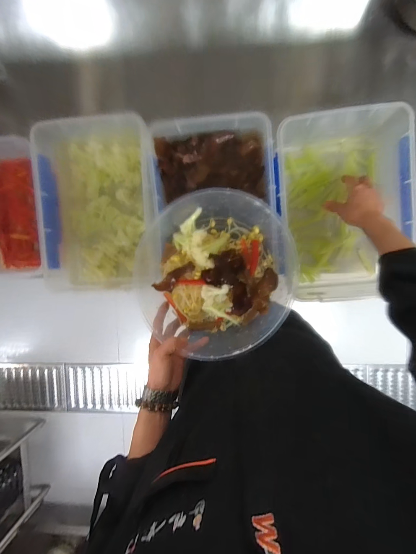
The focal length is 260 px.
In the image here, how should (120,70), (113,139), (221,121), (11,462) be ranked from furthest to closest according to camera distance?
(11,462) → (120,70) → (113,139) → (221,121)

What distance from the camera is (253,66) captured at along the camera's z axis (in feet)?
2.003

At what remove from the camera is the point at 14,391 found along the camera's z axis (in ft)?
5.451

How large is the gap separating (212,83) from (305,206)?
0.370m

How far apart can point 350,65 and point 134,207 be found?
597 mm

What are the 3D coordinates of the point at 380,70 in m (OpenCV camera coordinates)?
(0.396, -0.472, 0.601)

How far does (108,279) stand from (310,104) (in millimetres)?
653

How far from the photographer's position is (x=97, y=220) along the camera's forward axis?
649 millimetres

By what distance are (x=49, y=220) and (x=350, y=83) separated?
29.62 inches

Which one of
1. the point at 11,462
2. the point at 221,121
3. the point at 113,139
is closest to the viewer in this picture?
the point at 221,121

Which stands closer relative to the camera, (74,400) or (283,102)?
(283,102)

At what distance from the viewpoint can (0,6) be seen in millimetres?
700

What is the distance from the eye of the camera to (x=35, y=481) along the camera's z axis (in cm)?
160.9

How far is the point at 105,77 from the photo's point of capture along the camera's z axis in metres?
0.687

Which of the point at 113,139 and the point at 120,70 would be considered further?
the point at 120,70

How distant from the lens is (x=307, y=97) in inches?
24.78

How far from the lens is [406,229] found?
0.508m

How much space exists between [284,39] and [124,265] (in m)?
0.646

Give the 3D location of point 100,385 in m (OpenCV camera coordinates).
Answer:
(-0.645, 0.653, 1.602)

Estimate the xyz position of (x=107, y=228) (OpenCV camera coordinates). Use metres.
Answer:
(-0.245, -0.118, 0.652)

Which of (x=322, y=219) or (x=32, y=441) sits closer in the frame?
(x=322, y=219)

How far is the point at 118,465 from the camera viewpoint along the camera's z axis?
430 mm

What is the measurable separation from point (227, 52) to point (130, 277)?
1.894ft
